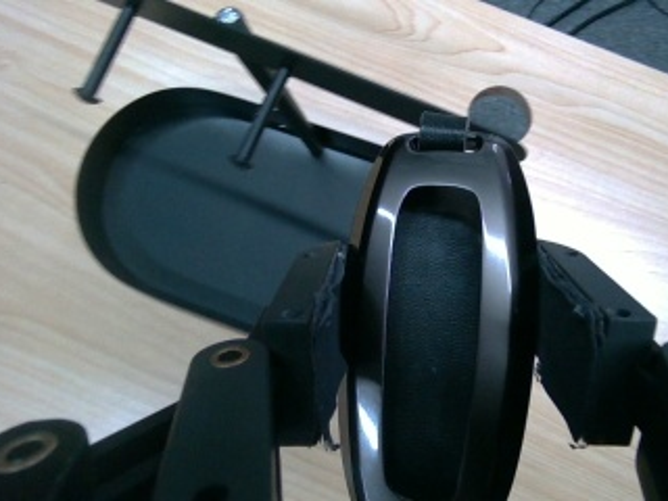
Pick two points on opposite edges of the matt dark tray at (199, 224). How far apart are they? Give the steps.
Physical size ≈ 16.4 cm
Edges: (180, 305), (248, 103)
Size in pixels = √((248 - 180)² + (305 - 103)²) = 213 px
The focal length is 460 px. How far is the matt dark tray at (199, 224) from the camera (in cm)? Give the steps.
Depth = focal length · physical size / size in pixels = 460 · 16.4 / 213 = 35.4 cm
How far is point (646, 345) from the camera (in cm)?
6.8
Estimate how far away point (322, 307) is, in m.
0.075
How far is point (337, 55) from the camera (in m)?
0.357
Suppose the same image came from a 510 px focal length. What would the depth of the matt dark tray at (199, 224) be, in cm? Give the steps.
Depth = focal length · physical size / size in pixels = 510 · 16.4 / 213 = 39.3 cm
